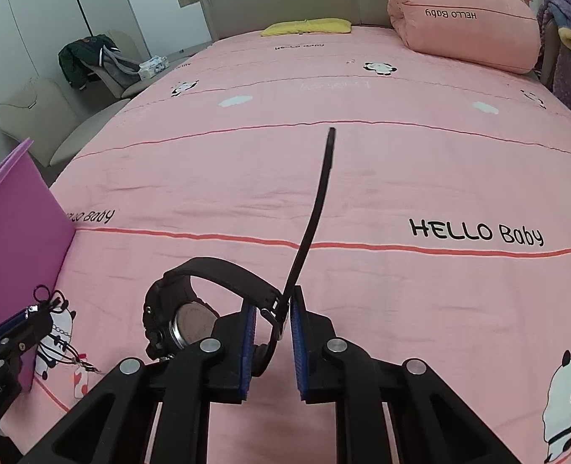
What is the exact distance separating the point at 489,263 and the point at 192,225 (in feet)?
1.088

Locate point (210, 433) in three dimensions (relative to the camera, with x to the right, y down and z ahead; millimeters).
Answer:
(-55, 154, 147)

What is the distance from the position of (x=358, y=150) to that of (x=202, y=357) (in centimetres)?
33.4

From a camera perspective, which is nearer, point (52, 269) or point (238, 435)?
point (238, 435)

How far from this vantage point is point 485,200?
250 mm

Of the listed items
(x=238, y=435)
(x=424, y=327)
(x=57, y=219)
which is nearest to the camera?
(x=238, y=435)

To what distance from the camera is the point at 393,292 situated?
20.6cm

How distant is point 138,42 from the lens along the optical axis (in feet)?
4.509

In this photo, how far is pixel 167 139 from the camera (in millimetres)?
460

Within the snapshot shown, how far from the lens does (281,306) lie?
0.113 m

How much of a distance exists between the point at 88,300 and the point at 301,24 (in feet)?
4.844

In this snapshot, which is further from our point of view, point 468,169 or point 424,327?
point 468,169

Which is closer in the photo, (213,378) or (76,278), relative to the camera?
(213,378)

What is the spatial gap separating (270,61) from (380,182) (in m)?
0.673

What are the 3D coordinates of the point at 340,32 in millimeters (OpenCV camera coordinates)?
(286, -982, 968)

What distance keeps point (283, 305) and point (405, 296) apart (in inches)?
5.43

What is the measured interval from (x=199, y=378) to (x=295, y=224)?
0.220m

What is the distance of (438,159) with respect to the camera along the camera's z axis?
0.305 m

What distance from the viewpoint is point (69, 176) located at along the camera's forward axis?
0.482 m

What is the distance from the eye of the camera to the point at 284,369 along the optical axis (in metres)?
0.177

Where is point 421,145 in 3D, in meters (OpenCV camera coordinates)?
(0.203, -0.127, 0.328)

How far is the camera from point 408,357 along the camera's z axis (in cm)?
16.7

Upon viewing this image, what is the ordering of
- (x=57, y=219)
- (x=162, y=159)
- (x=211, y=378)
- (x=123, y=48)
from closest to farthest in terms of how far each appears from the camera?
(x=211, y=378) → (x=57, y=219) → (x=162, y=159) → (x=123, y=48)
